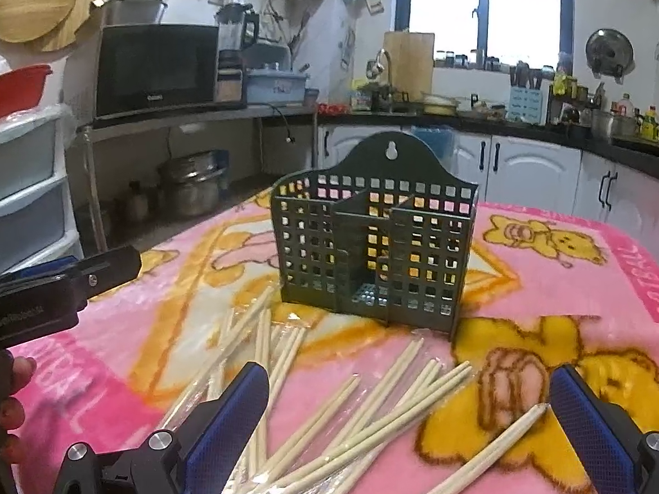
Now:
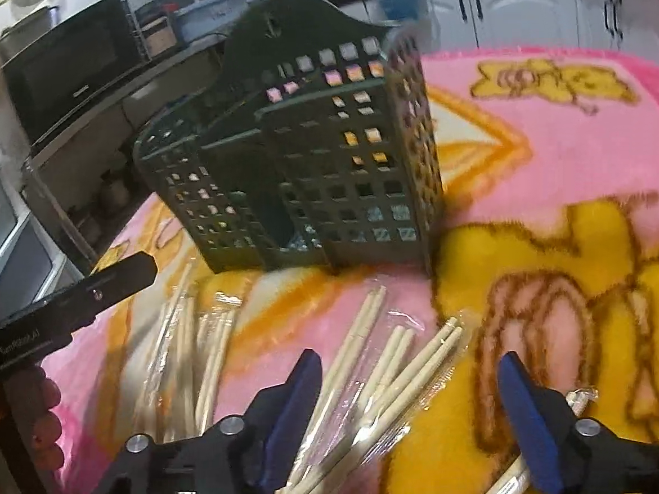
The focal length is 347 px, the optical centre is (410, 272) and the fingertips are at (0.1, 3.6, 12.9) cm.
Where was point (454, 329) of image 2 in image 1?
[467, 366]
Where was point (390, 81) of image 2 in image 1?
[472, 219]
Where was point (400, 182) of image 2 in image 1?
[456, 277]
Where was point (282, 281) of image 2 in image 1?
[348, 319]
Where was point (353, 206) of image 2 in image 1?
[420, 283]
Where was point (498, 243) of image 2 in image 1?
[497, 328]
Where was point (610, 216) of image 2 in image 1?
[567, 325]
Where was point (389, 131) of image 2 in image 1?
[461, 246]
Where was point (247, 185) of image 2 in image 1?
[352, 248]
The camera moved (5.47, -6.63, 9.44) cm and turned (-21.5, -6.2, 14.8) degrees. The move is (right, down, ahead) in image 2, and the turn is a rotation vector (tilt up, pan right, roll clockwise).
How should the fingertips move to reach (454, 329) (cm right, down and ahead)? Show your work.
In image 1: (467, 366)
Lens distortion: small
With the camera's turn undone = (467, 366) rotated by (21.5, 6.2, -14.8) degrees = (510, 213)
Parallax in y = 213 − 329 = -116 px
Pixels from centre = 213 − 272 = -59 px
Depth = (focal length × move down − pixels from centre × move ahead) ÷ parallax = (347 × (-6.63) − (-59) × 9.44) ÷ (-116) = (-2300.61 − (-556.96)) ÷ (-116) = -1743.65 ÷ (-116) = 15.0 cm
Right of the camera = (x − centre x) × depth ÷ focal length = (454 − 410) × 15.0 ÷ 347 = 1.9 cm
Down from the camera = (y − centre y) × depth ÷ focal length = (329 − 272) × 15.0 ÷ 347 = 2.5 cm
From the fingertips = (right, down, depth) − fingertips = (1.9, 2.5, 15.0) − (0.1, 3.6, 12.9) = (1.8, -1.1, 2.1) cm
If I closed now, would that point be between the fingertips? no
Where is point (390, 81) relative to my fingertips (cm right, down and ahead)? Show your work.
In image 1: (472, 219)
Lens distortion: noticeable, but triangulation still works here
With the camera's turn undone = (472, 219) rotated by (21.5, 6.2, -14.8) degrees = (487, 45)
Parallax in x = 487 − 390 = 97 px
Pixels from centre = 487 − 410 = 77 px
Depth = (focal length × move right − pixels from centre × move ahead) ÷ parallax = (347 × 5.47 − 77 × 9.44) ÷ 97 = (1898.09 − 726.88) ÷ 97 = 1171.21 ÷ 97 = 12.1 cm
Right of the camera ≈ -0.8 cm
Down from the camera ≈ -7.5 cm
From the fingertips = (right, down, depth) − fingertips = (-0.8, -7.5, 12.1) − (0.1, 3.6, 12.9) = (-0.9, -11.1, -0.8) cm
If I closed now, would that point be between the fingertips? no
